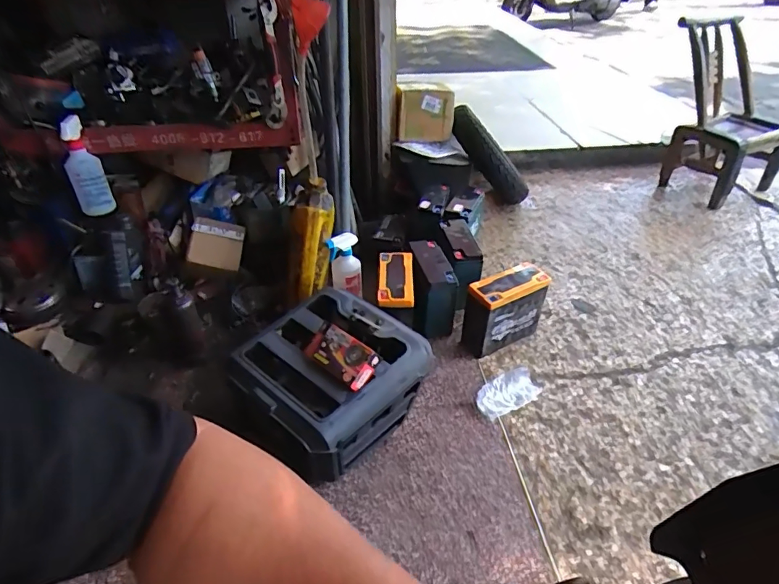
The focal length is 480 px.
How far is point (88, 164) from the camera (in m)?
1.046
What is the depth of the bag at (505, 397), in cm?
101.9
